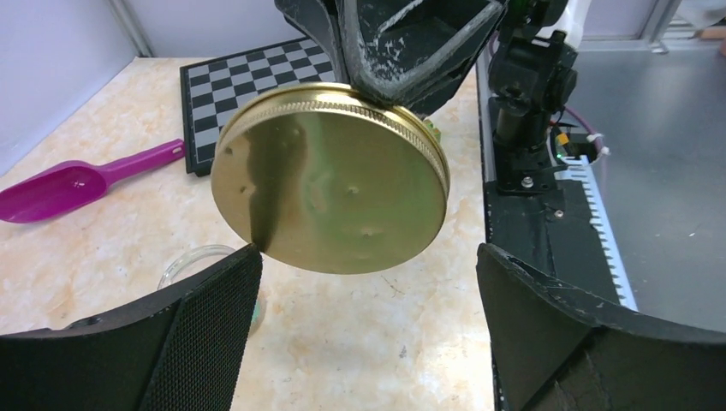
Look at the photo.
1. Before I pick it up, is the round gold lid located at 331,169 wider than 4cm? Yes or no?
yes
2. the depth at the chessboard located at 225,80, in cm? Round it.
65cm
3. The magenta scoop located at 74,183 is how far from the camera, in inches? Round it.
19in
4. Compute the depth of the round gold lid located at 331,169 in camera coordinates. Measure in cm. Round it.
11cm
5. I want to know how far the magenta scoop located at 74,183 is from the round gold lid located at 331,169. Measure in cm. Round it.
53cm
